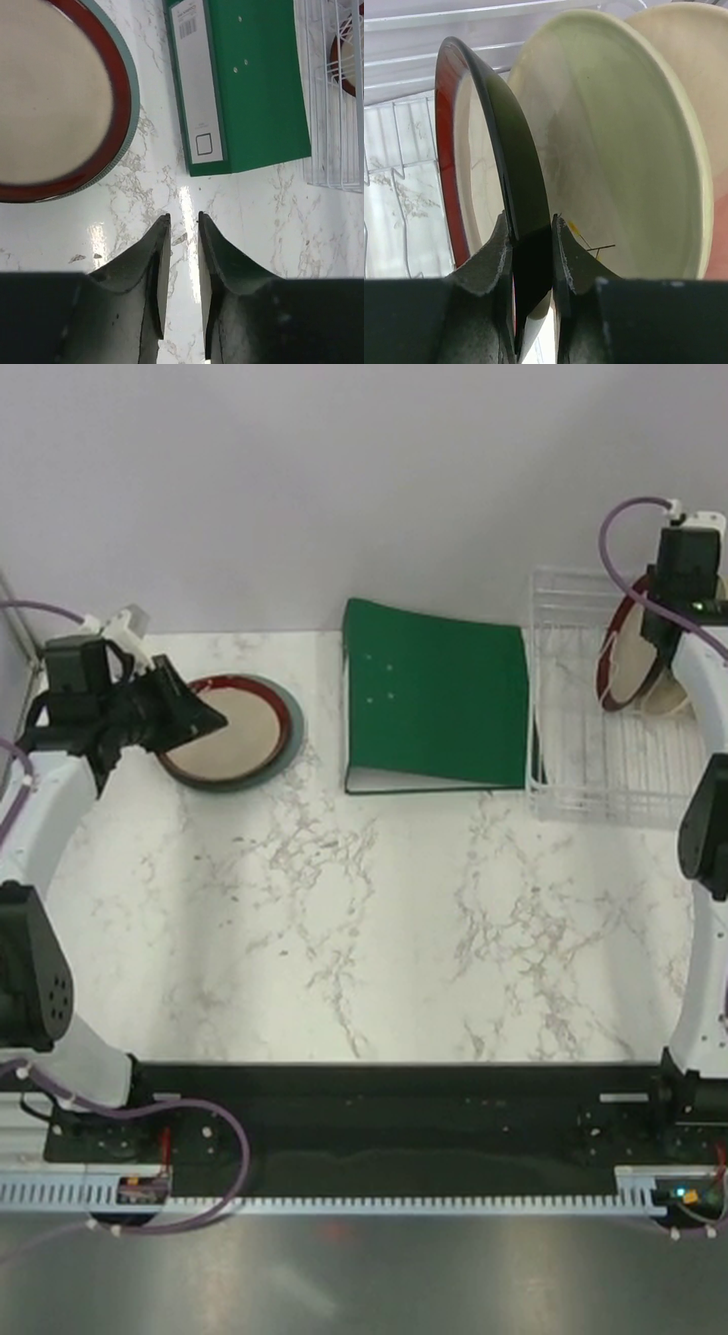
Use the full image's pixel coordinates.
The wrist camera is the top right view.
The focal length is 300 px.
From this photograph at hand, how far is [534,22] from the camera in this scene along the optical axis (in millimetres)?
249

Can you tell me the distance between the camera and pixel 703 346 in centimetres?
3.0

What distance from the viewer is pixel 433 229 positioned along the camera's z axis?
0.288 m

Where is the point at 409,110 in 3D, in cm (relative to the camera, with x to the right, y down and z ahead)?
(-14.0, -7.3, 29.9)

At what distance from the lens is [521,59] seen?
0.218m

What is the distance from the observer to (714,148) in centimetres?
16.5

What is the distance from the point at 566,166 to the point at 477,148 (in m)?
0.075

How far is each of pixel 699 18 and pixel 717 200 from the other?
0.101 meters

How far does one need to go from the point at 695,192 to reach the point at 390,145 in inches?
10.96

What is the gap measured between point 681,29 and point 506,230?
0.152 metres

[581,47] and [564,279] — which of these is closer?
[564,279]

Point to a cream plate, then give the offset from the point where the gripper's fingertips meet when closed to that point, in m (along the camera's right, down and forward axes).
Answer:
(617, 151), offset (0.042, -0.037, 0.008)

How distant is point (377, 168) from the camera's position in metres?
0.286

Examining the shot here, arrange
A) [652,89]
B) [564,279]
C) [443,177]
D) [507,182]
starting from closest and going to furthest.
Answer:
[564,279] → [507,182] → [652,89] → [443,177]

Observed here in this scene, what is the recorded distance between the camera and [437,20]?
20.9 centimetres

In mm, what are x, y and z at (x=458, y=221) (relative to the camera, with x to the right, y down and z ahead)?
(-75, 34, 253)

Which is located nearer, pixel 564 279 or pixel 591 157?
pixel 564 279

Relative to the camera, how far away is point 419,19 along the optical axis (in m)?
0.204
